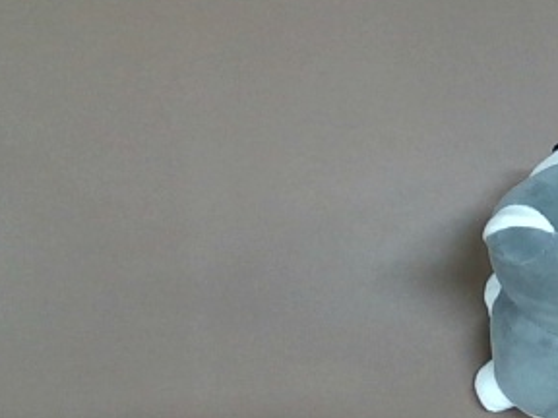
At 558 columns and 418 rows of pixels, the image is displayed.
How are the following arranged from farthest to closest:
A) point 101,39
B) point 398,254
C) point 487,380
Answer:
point 101,39 → point 398,254 → point 487,380

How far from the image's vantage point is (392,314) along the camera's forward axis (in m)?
0.587

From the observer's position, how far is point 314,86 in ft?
2.026

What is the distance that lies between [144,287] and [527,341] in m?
0.303

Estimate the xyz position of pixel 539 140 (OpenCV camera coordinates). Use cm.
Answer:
(20.8, -5.5, 59.1)

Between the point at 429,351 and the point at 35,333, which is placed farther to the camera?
the point at 35,333

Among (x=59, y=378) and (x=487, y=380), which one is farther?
(x=59, y=378)

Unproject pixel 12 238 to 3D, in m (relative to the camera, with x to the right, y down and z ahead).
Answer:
(-0.211, 0.027, 0.629)

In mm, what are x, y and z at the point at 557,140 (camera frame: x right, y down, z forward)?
(222, -55, 590)

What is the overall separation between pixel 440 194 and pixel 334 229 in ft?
0.293

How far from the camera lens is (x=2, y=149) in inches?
25.19

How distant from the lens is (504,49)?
23.78 inches

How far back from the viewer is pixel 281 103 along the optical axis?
2.030 ft

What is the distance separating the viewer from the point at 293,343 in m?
0.593

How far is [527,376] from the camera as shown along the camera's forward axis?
49.6cm

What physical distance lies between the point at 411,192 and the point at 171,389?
248 mm

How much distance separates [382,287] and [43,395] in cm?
28.5

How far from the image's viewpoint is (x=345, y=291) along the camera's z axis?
0.593m

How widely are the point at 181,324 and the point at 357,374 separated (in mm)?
146

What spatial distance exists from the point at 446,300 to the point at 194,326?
0.662 feet

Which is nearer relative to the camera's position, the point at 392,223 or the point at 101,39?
the point at 392,223

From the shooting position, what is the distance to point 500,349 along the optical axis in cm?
51.8

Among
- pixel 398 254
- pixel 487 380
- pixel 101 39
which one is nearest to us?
pixel 487 380
